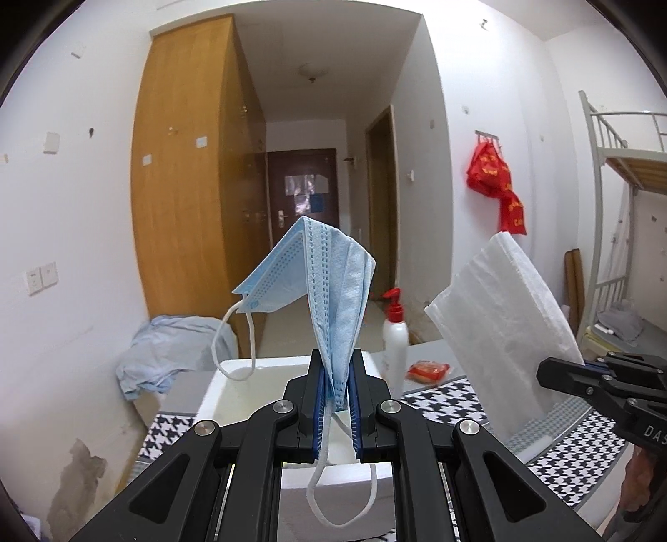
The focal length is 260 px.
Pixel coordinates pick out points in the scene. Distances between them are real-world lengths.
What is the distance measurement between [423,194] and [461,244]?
0.478 meters

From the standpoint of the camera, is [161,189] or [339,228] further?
[339,228]

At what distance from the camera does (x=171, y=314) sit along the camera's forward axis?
4.352 ft

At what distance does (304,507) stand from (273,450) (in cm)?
13.9

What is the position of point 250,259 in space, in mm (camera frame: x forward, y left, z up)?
(2060, 708, 258)

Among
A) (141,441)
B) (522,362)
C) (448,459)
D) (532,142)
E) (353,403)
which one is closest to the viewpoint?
(448,459)

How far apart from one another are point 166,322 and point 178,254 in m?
0.403

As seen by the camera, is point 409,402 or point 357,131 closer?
point 409,402

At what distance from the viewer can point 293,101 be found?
258.6 centimetres

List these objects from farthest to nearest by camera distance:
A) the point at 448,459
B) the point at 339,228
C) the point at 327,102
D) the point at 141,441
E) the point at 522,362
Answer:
the point at 339,228 → the point at 327,102 → the point at 141,441 → the point at 522,362 → the point at 448,459

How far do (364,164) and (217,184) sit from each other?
2089 mm

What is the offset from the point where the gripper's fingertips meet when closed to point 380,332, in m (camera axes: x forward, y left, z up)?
(2.144, -0.411, -0.353)

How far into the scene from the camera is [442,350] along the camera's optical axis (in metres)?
0.566

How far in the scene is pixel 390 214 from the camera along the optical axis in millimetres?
2656

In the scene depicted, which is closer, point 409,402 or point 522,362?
point 522,362

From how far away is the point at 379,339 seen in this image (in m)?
2.165

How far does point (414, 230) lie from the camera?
1.817 metres

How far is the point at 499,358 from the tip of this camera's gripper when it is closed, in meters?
0.104

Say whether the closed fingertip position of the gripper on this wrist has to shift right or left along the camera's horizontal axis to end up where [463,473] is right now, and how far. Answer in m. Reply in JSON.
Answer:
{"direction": "right", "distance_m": 0.036}

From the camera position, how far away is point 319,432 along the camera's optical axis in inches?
2.99

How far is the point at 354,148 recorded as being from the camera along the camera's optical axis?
3064mm

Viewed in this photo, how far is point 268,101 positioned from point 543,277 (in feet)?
11.489

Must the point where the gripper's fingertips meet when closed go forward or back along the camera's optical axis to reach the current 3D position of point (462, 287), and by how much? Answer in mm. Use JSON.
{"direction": "forward", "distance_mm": 22}

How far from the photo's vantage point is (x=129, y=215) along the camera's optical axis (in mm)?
1082

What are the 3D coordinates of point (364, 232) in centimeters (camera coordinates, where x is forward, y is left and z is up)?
(315.6, -36.1, 72.7)

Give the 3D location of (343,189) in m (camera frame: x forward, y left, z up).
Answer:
(3.686, -0.127, 1.530)

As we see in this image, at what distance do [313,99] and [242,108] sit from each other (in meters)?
1.452
